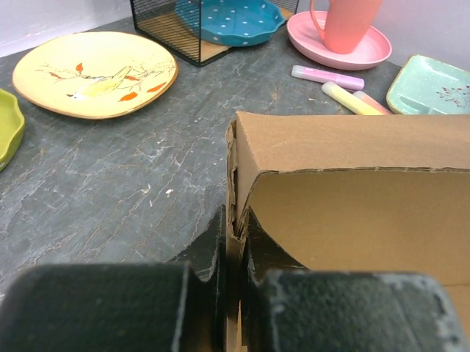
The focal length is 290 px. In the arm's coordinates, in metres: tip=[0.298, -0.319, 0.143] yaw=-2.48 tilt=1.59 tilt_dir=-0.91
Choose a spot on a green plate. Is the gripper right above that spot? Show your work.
Green plate: pixel (12, 119)
Going straight down, the gripper lands at: (236, 212)
Gap right in the picture ≈ -0.250 m
Gap up in the picture ≈ 0.181 m
Picture right, in the arm's axes = (cos(yaw), sin(yaw)) = (cos(-2.48), sin(-2.48)) = (-0.789, -0.614)
Picture up, in the arm's axes = (-sin(yaw), cos(yaw)) = (0.614, -0.789)
Move = gap right × picture right + gap up × picture up = -0.250 × (-0.789, -0.614) + 0.181 × (0.614, -0.789) = (0.308, 0.011) m
Goal = tip + move = (0.298, -0.319) + (0.308, 0.011) = (0.606, -0.308) m
Length of the move = √(0.308² + 0.011²) = 0.308 m
Lined up (within 0.02 m)? 0.308 ≥ 0.02, so no
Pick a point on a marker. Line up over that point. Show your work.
Marker: pixel (351, 83)
Going straight down, the gripper lands at: (236, 212)
Gap right in the picture ≈ 0.192 m
Gap up in the picture ≈ 0.328 m
Picture right, in the arm's axes = (cos(yaw), sin(yaw)) = (cos(-2.48), sin(-2.48)) = (-0.789, -0.614)
Picture up, in the arm's axes = (-sin(yaw), cos(yaw)) = (0.614, -0.789)
Move = gap right × picture right + gap up × picture up = 0.192 × (-0.789, -0.614) + 0.328 × (0.614, -0.789) = (0.050, -0.377) m
Goal = tip + move = (0.298, -0.319) + (0.050, -0.377) = (0.348, -0.696) m
Length of the move = √(0.050² + (-0.377)²) = 0.380 m
Lined up to begin with (within 0.02 m)? 0.380 ≥ 0.02, so no
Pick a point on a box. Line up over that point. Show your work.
Box: pixel (355, 192)
Going straight down, the gripper lands at: (236, 212)
Gap right in the picture ≈ 0.077 m
Gap up in the picture ≈ 0.029 m
Picture right, in the arm's axes = (cos(yaw), sin(yaw)) = (cos(-2.48), sin(-2.48)) = (-0.789, -0.614)
Picture up, in the arm's axes = (-sin(yaw), cos(yaw)) = (0.614, -0.789)
Move = gap right × picture right + gap up × picture up = 0.077 × (-0.789, -0.614) + 0.029 × (0.614, -0.789) = (-0.043, -0.070) m
Goal = tip + move = (0.298, -0.319) + (-0.043, -0.070) = (0.255, -0.389) m
Length of the move = √((-0.043)² + (-0.070)²) = 0.082 m
Lined up to begin with (within 0.02 m)? 0.082 ≥ 0.02, so no
